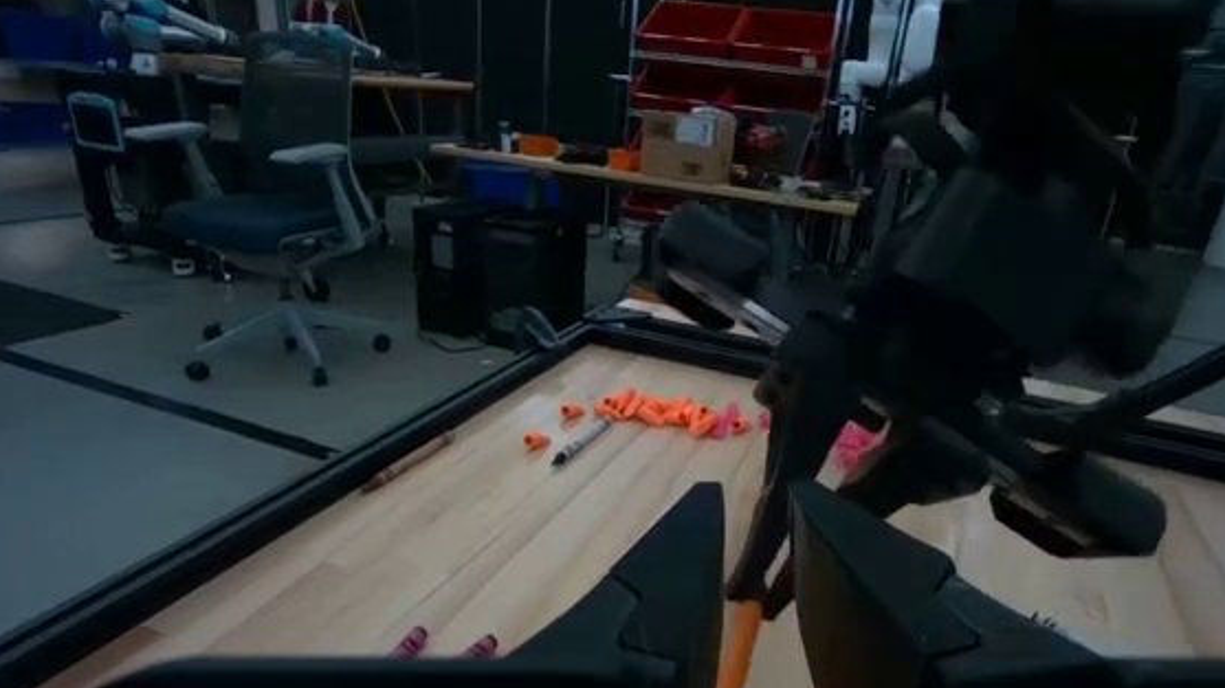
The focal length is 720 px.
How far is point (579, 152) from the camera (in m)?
3.01
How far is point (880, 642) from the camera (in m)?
0.07
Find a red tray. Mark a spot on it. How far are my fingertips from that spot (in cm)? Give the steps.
Where the fingertips would meet: at (769, 519), depth ≈ 11.0 cm
Red tray: at (779, 36), depth ≈ 353.4 cm
Ahead = object depth - fingertip depth = 353.4 - 11.0 = 342.4 cm
Right of the fingertips ≈ 36.8 cm
Down from the fingertips ≈ -180.9 cm
Distance = √(ahead² + right² + down²) = √(342.4² + 36.8² + (-180.9)²) = 389.0 cm
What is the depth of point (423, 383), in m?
2.64
